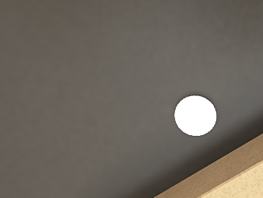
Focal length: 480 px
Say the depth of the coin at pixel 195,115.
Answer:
10.1 inches
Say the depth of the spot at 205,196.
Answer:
9.1 inches
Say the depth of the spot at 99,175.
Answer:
11.1 inches
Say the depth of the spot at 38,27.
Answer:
10.5 inches
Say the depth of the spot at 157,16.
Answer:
9.8 inches
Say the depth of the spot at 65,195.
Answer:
11.5 inches
